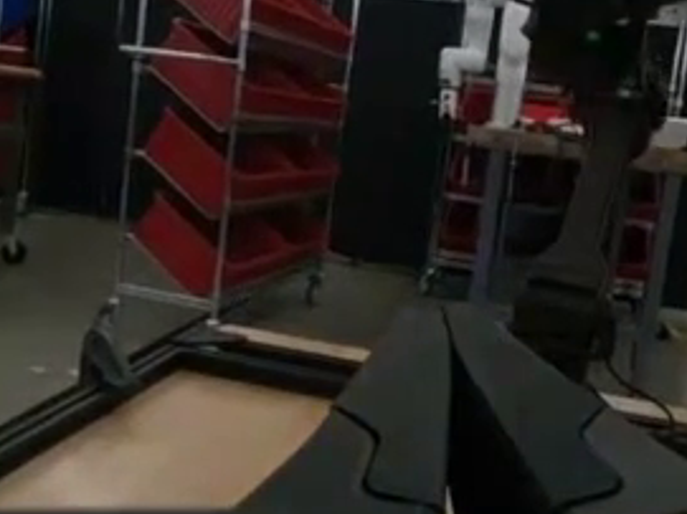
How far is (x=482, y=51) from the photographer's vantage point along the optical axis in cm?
300.9

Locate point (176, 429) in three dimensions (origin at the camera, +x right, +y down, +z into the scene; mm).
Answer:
(-139, 143, 703)

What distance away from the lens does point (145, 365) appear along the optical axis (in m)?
0.803

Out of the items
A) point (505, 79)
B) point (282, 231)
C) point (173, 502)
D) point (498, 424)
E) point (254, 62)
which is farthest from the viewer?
point (282, 231)

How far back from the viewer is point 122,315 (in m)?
3.430

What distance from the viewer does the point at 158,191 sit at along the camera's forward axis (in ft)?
11.015

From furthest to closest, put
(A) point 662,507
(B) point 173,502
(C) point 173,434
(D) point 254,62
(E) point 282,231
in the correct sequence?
1. (E) point 282,231
2. (D) point 254,62
3. (C) point 173,434
4. (B) point 173,502
5. (A) point 662,507

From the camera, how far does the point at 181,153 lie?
321.6 cm

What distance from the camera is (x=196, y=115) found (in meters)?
3.193

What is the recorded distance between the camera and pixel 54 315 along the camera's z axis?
3.413m

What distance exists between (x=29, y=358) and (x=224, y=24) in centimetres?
138.7

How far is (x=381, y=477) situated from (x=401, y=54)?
446.8 cm

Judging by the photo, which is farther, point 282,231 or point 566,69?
point 282,231

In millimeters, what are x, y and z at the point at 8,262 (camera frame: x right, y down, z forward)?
(-1652, 20, 4137)

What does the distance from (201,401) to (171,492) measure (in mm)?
180

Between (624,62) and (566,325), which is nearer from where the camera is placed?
(624,62)

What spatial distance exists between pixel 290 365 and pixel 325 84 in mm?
3173

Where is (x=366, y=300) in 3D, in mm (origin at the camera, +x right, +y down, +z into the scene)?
(120, 214, 4210)

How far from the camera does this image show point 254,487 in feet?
2.028

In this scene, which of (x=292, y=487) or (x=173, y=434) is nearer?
(x=292, y=487)

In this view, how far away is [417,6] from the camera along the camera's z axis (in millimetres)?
4325

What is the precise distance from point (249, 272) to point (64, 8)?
2.441 metres

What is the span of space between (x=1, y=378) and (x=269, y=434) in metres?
2.281
